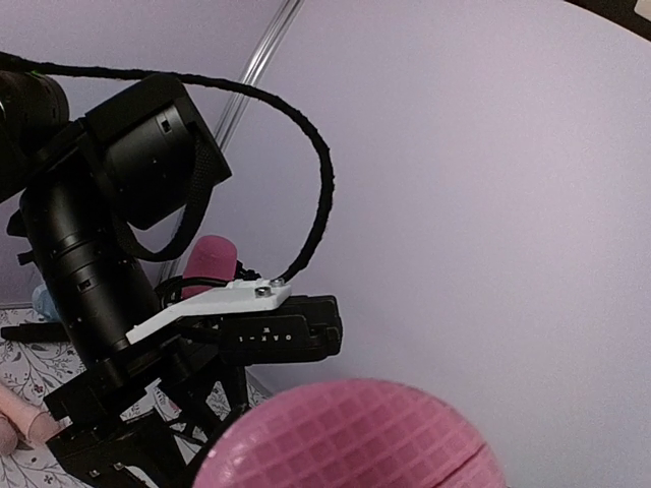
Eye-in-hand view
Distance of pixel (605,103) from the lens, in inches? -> 15.8 in
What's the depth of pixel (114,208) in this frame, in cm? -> 14.9 cm
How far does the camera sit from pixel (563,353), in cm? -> 43.3 cm
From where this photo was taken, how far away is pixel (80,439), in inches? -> 4.0 in
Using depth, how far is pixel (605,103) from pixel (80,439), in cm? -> 69.8 cm
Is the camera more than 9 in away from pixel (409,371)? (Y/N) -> Y
